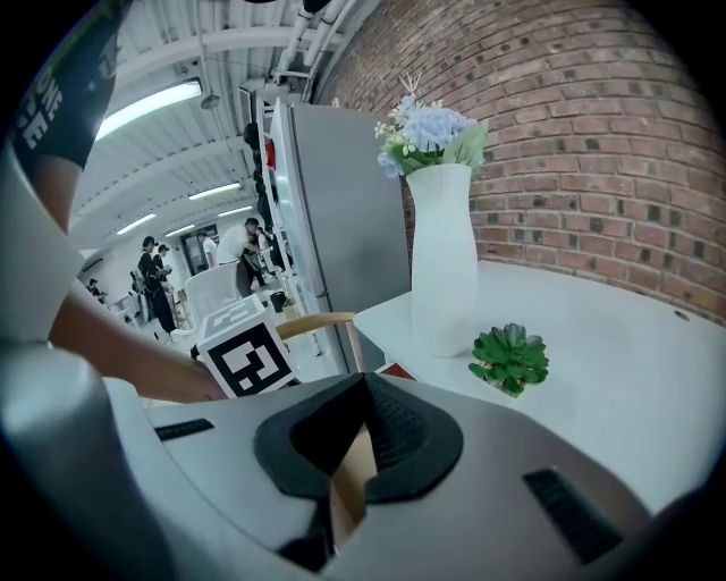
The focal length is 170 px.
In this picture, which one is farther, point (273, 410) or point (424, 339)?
point (424, 339)

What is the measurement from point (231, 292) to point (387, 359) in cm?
135.8

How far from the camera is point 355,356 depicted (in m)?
0.583

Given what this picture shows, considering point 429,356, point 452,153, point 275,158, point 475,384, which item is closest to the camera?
point 452,153

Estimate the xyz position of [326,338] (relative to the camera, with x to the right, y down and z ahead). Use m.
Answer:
(-0.193, 0.253, 0.815)

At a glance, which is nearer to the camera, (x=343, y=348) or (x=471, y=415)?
(x=471, y=415)

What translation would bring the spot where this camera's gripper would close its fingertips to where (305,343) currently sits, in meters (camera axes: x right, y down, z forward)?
(-0.597, 0.512, 1.533)

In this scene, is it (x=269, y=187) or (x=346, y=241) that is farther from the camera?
(x=269, y=187)

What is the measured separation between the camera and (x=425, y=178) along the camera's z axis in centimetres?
16.1

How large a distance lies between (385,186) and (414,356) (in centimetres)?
79.5

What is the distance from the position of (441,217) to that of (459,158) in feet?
0.224

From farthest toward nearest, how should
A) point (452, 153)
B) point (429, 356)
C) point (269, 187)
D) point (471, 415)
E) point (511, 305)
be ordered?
point (269, 187)
point (511, 305)
point (429, 356)
point (452, 153)
point (471, 415)

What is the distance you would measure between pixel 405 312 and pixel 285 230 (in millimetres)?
967

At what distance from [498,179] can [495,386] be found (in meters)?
0.696

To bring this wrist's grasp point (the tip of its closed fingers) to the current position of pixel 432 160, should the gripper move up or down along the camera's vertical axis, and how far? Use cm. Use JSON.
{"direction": "up", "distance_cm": 18.6}

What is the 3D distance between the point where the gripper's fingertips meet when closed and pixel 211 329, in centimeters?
12.5

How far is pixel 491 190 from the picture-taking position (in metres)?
0.505

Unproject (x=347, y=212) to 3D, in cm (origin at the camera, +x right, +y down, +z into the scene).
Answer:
(-7.6, -32.2, 70.1)

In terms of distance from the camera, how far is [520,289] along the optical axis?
35.8 centimetres

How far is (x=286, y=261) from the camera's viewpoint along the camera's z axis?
1097mm

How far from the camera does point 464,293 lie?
0.186 meters

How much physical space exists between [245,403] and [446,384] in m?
0.201

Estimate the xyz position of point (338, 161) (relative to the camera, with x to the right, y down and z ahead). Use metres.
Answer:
(-0.112, -0.528, 0.622)

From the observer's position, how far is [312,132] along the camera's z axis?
533mm

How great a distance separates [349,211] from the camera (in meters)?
0.704

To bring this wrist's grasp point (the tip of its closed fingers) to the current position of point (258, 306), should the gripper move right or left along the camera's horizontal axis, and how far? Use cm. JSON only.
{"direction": "left", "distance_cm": 8.8}

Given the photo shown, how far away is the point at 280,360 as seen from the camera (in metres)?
0.129
